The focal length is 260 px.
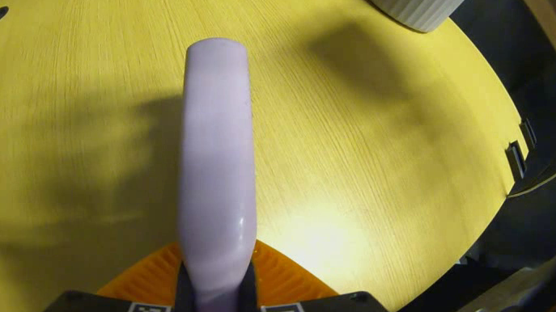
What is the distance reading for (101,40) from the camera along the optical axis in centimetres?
17.0

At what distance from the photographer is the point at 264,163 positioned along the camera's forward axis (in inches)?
7.32

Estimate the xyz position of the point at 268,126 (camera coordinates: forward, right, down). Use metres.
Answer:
(0.194, -0.007, -0.025)

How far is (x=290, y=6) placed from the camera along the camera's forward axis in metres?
0.252

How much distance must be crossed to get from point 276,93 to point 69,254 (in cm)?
21.3

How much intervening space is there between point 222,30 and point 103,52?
0.374 feet

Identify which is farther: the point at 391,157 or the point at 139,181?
the point at 391,157

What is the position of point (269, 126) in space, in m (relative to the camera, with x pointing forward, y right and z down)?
(0.194, -0.006, -0.025)

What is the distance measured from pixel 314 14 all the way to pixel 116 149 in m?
0.262

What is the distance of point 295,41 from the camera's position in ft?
0.763

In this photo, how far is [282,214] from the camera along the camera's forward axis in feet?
0.590

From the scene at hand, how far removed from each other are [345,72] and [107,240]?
0.259m

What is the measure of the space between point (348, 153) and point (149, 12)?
0.239 m

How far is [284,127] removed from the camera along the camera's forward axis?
0.198 m

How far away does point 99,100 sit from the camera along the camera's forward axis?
159mm

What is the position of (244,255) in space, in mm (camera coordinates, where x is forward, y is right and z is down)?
(100, -12, 47)

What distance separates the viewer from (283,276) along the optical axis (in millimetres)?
109

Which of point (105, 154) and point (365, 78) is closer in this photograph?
point (105, 154)

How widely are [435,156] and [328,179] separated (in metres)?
0.143

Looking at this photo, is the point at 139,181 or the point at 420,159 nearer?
the point at 139,181

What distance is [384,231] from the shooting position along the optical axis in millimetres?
202
